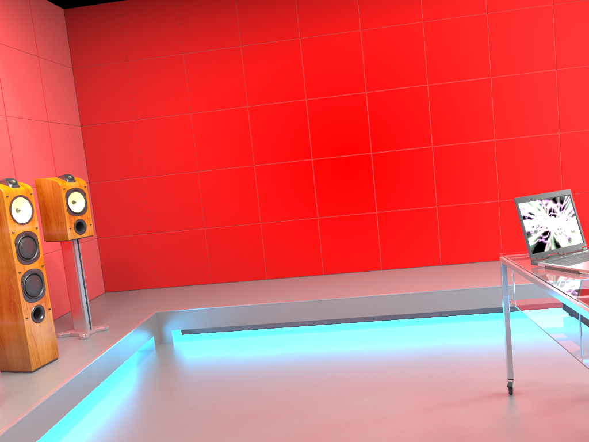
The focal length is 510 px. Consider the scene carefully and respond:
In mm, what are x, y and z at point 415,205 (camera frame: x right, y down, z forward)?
(1010, -133, 4275)

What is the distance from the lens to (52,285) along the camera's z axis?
3.85 m

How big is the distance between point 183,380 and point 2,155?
6.35ft

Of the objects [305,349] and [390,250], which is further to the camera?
[390,250]

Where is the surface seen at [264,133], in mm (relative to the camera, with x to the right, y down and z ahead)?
(-257, -741, 4336)

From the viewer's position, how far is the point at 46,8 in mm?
4126

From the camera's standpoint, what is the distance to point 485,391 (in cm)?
253

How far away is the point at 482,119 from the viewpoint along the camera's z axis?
13.6 ft

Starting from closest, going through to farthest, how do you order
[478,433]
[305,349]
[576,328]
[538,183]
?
[576,328]
[478,433]
[305,349]
[538,183]

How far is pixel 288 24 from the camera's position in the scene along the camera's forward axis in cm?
421

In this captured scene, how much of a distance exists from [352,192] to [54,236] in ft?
7.59

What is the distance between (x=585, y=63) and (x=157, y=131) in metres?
3.54

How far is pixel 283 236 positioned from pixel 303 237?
18cm

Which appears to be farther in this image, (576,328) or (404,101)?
(404,101)

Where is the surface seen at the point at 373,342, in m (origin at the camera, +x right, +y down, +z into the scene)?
(0.52, 0.80, 3.38)

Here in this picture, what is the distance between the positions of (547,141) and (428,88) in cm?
105

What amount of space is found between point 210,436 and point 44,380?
952 mm

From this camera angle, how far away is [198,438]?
7.78ft

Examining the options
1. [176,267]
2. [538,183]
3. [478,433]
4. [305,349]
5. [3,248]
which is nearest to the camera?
[478,433]

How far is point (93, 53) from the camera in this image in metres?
4.40

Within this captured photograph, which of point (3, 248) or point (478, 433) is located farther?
point (3, 248)

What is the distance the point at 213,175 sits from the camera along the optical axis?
4419mm

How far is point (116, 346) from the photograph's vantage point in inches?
123
